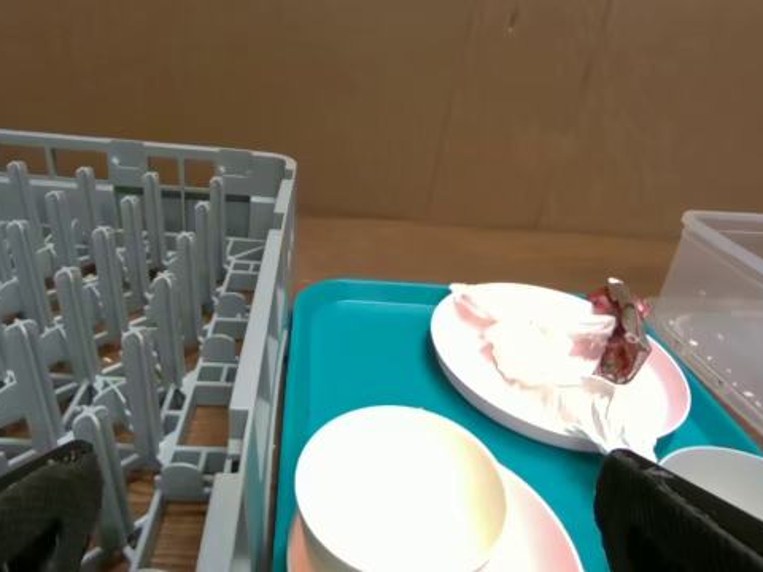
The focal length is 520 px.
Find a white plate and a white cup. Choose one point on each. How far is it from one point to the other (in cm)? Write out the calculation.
White plate: pixel (468, 364), depth: about 37.8 cm
White cup: pixel (401, 486), depth: about 18.7 cm
Difference across the image: about 6.9 cm
Depth difference = 37.8 - 18.7 = 19.1 cm
Distance = sqrt(difference across the image^2 + depth difference^2) = sqrt(6.9^2 + 19.1^2) = 20.3 cm
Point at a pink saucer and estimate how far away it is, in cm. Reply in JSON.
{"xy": [534, 548], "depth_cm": 22.0}
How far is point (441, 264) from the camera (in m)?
0.540
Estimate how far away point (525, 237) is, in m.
0.627
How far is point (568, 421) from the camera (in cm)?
31.0
